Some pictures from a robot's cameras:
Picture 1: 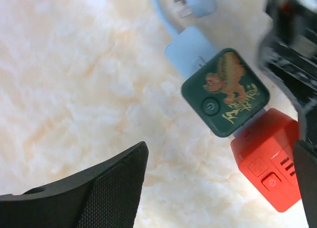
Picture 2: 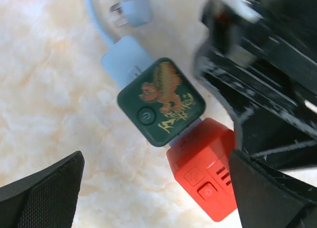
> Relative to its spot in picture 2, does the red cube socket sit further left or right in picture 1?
Right.
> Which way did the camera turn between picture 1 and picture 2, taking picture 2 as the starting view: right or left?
Left.
